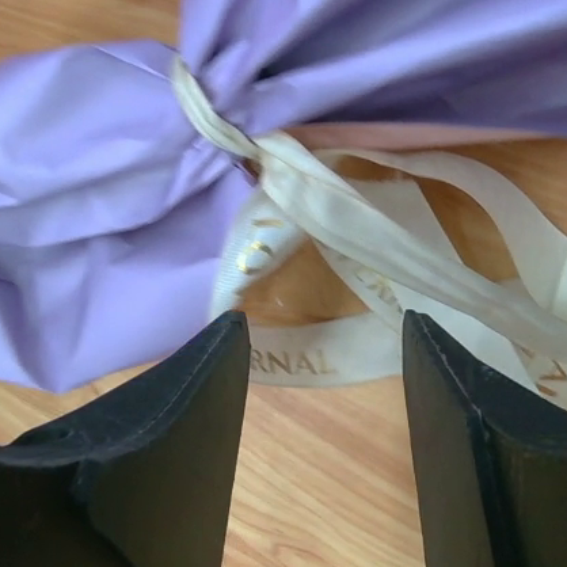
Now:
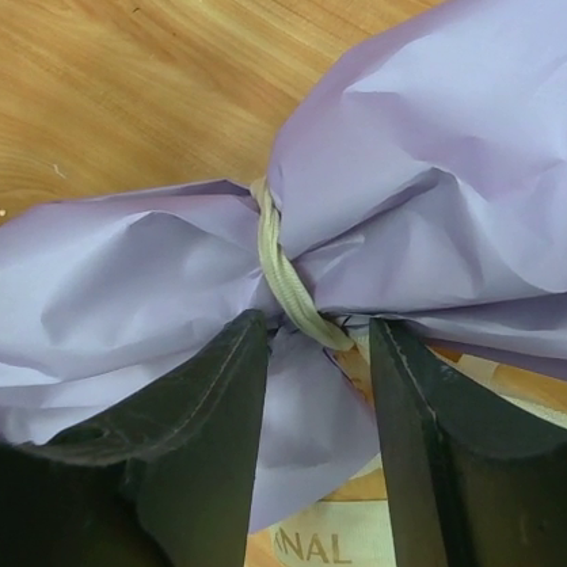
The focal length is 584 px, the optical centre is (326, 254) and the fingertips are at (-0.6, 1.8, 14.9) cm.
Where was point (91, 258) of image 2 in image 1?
[35, 90]
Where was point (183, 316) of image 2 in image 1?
[117, 138]
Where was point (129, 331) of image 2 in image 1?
[74, 154]
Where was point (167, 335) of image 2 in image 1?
[106, 157]
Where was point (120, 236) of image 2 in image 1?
[55, 70]
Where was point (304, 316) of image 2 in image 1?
[210, 125]
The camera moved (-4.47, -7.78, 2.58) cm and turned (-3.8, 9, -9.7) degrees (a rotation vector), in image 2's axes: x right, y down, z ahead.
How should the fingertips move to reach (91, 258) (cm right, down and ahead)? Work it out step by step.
Same point in image 1: (35, 90)
Lens distortion: small
Without the rotation = (35, 90) rotated by (3.8, -9, 9.7) degrees = (-59, -32)
Parallax in y = -32 - 258 = -290 px
Pixels from centre = -32 - 254 = -286 px
Depth = (focal length * move down - pixels from centre * move ahead) / parallax = (584 * (-7.78) - (-286) * 2.58) / (-290) = (-4543.52 - (-737.88)) / (-290) = -3805.64 / (-290) = 13.1 cm
Right of the camera = (x - centre x) * depth / focal length = (91 - 326) * 13.1 / 584 = -5.3 cm
Down from the camera = (y - centre y) * depth / focal length = (258 - 254) * 13.1 / 584 = 0.1 cm
Offset = (right, down, depth) - fingertips = (-5.3, 0.1, 13.1) - (-0.6, 1.8, 14.9) = (-4.7, -1.7, -1.8) cm
Between the fingers? no
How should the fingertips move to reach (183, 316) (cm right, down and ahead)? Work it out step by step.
Same point in image 1: (117, 138)
Lens distortion: small
Without the rotation = (117, 138) rotated by (3.8, -9, 9.7) degrees = (31, 42)
Parallax in y = 42 - 316 = -274 px
Pixels from centre = 42 - 254 = -212 px
Depth = (focal length * move down - pixels from centre * move ahead) / parallax = (584 * (-7.78) - (-212) * 2.58) / (-274) = (-4543.52 - (-546.96)) / (-274) = -3996.56 / (-274) = 14.6 cm
Right of the camera = (x - centre x) * depth / focal length = (183 - 326) * 14.6 / 584 = -3.6 cm
Down from the camera = (y - centre y) * depth / focal length = (316 - 254) * 14.6 / 584 = 1.5 cm
Offset = (right, down, depth) - fingertips = (-3.6, 1.5, 14.6) - (-0.6, 1.8, 14.9) = (-3.0, -0.3, -0.3) cm
Between the fingers? maybe
